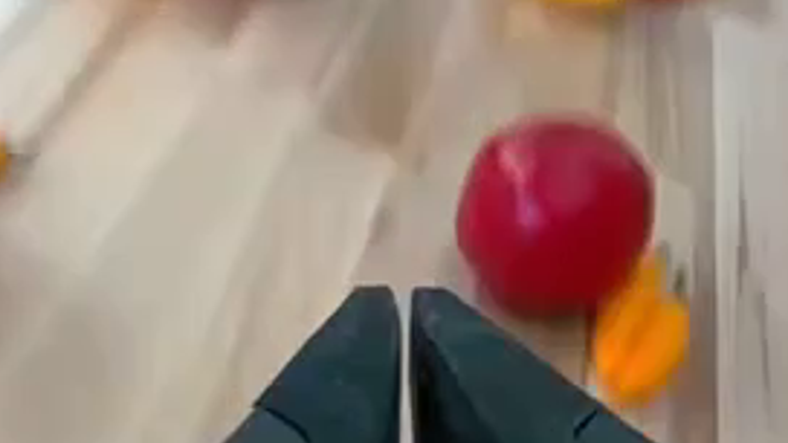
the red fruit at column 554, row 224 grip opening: 64 mm
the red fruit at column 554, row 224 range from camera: 306 mm
